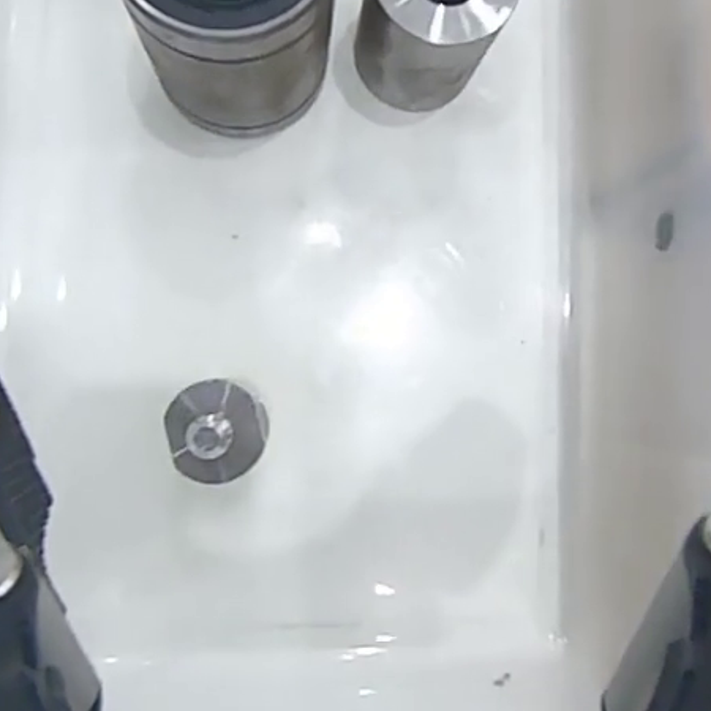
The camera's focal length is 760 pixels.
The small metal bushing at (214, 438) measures 2 centimeters across.
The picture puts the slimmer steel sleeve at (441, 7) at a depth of 18 centimeters.
